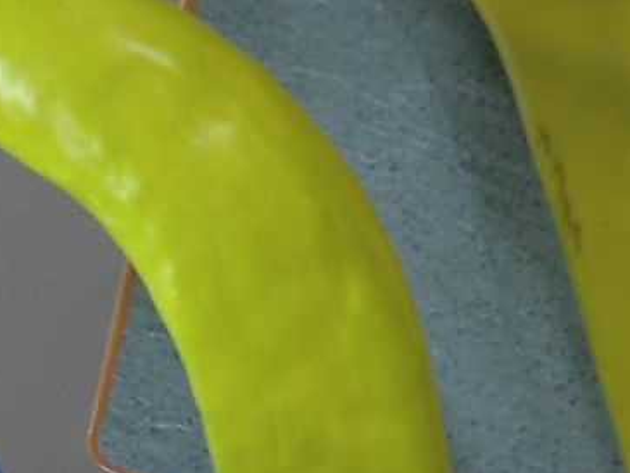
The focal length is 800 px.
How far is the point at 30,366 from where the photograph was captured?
30.5cm

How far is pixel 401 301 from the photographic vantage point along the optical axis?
0.400 feet

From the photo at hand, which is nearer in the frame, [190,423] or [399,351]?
[399,351]

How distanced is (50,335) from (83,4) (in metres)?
0.193

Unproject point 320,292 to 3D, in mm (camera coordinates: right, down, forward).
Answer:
(1, 8, 117)

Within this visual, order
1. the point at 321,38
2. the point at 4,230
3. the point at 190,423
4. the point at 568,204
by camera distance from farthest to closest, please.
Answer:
1. the point at 4,230
2. the point at 190,423
3. the point at 321,38
4. the point at 568,204

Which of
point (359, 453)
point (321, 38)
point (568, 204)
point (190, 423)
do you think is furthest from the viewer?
point (190, 423)

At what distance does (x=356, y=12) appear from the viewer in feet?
0.553

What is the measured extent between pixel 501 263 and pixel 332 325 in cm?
6.9

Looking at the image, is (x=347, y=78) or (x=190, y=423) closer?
(x=347, y=78)

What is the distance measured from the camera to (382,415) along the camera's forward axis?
115 mm

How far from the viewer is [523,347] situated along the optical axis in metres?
0.176

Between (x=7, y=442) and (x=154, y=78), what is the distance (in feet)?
0.809

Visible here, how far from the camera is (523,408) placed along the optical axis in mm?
179

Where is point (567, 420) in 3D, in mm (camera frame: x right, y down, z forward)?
(55, 40, 176)

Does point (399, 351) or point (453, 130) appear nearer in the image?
point (399, 351)

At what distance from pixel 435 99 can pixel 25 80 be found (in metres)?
0.084

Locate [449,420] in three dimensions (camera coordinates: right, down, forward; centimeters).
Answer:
(3.1, 4.2, 18.5)

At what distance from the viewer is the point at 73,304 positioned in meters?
0.287

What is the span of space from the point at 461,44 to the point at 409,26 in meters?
0.011

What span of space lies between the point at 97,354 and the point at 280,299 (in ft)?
0.624

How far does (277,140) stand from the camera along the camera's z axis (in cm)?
12.2

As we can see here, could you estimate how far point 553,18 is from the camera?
136 mm
